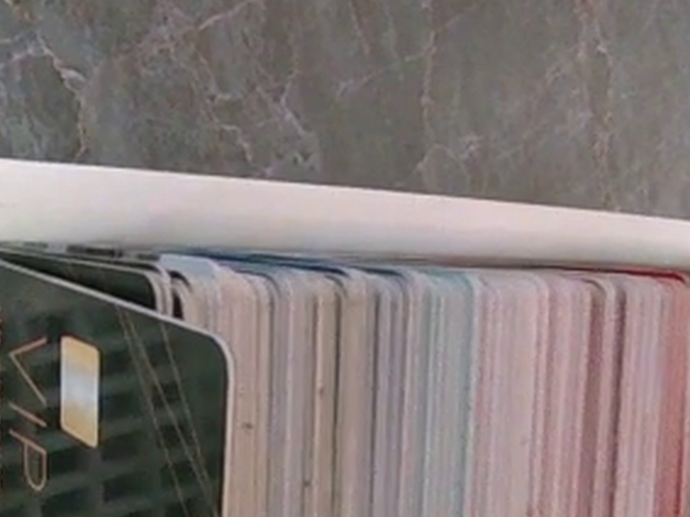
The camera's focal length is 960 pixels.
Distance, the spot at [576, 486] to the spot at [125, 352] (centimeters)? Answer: ~7.8cm
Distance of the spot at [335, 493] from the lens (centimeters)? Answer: ~11.3cm
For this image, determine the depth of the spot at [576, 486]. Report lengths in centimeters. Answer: ~14.4cm
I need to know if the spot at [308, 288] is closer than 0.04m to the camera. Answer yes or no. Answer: no
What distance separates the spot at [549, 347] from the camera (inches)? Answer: ~5.4in
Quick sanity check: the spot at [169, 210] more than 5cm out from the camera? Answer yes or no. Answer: yes
